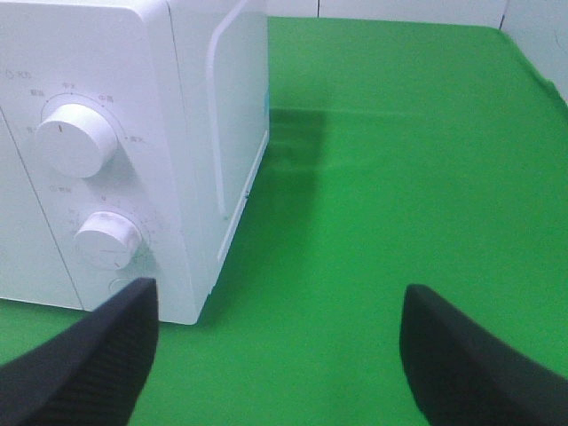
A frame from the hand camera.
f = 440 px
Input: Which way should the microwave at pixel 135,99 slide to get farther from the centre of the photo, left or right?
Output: Left
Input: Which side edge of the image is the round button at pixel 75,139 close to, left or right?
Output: Left
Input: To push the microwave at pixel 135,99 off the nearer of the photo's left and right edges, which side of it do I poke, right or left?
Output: Right
